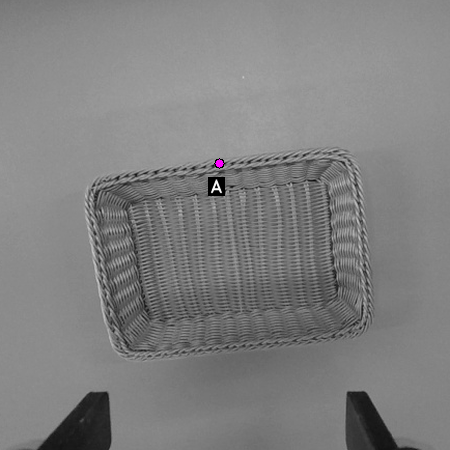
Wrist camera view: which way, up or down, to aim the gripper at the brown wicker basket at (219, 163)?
Direction: up.
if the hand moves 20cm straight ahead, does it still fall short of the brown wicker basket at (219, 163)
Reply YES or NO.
YES
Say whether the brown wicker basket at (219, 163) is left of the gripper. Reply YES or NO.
YES
